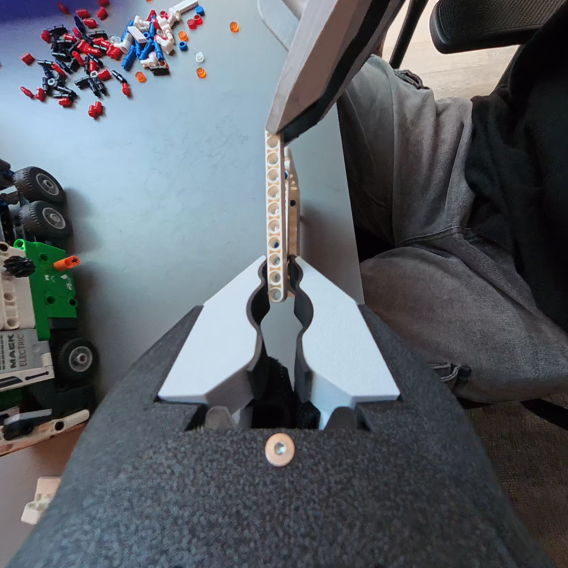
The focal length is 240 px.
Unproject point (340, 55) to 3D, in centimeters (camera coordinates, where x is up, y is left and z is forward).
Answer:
(9.2, -2.3, 9.6)

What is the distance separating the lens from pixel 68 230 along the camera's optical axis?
201mm

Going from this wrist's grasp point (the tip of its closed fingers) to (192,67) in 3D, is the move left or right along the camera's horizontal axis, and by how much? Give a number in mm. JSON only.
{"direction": "left", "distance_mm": 87}

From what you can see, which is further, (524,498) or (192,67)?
(524,498)

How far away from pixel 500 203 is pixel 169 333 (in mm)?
355

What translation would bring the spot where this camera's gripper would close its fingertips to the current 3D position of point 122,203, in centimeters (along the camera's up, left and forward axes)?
(5.5, 14.1, 5.5)

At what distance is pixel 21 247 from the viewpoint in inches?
6.26

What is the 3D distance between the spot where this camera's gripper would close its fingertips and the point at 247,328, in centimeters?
7.6

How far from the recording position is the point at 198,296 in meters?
0.190

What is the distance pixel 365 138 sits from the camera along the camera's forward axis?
0.315 m

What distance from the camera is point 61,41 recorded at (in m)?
0.235

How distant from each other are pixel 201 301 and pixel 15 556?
15.4cm

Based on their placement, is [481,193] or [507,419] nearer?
[481,193]

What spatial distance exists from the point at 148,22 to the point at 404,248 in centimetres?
39.8

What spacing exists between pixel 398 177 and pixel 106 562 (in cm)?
40.2

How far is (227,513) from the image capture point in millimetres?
41

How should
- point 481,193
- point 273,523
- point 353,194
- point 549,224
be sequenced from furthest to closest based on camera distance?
point 353,194 → point 481,193 → point 549,224 → point 273,523

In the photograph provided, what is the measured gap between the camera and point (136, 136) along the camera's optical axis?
0.218 metres

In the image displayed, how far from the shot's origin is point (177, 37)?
234mm

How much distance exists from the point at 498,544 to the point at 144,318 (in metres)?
0.210

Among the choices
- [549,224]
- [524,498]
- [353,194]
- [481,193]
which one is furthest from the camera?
[524,498]

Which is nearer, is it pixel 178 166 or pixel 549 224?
pixel 178 166

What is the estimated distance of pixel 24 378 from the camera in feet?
0.434

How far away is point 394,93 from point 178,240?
34.2 centimetres

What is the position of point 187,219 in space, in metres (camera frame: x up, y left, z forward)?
(0.054, 0.081, 0.201)

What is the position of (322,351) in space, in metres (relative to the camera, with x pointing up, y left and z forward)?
(-0.022, -0.012, 0.077)

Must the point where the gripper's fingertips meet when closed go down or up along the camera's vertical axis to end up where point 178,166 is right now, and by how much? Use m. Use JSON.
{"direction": "up", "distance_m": 0.089}
